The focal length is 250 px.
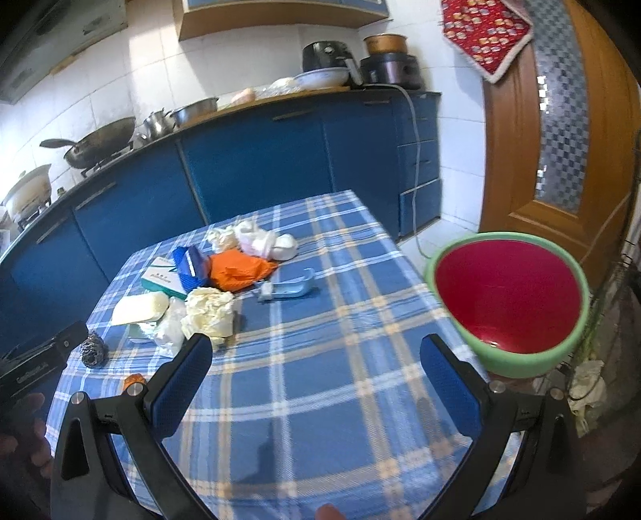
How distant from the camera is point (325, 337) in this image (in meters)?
0.217

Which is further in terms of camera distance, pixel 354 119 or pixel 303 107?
pixel 354 119

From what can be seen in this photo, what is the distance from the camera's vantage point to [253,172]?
706 millimetres

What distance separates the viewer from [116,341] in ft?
0.840

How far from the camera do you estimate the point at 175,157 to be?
1.820 ft

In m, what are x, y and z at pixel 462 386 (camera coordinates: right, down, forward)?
(0.050, 0.042, 0.066)

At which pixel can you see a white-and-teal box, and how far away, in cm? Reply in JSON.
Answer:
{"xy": [162, 278], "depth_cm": 27.0}

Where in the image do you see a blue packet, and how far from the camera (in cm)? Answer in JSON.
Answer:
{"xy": [190, 266], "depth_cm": 26.0}

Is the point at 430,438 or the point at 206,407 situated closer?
the point at 430,438

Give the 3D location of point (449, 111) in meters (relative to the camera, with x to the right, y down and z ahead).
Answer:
(0.703, -0.819, 0.984)

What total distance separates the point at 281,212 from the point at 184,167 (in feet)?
1.201

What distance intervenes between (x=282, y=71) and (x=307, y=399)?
1421 mm

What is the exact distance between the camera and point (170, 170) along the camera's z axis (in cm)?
56.2

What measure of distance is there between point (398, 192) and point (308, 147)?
1.790 ft

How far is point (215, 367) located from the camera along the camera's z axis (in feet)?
0.681

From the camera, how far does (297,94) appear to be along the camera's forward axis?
2.127 ft

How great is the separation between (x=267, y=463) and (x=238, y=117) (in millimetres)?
767

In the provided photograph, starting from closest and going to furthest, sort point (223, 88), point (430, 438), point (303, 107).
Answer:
point (430, 438)
point (303, 107)
point (223, 88)

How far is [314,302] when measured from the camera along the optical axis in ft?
0.847

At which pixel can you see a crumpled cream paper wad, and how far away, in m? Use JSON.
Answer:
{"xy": [210, 314], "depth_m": 0.222}
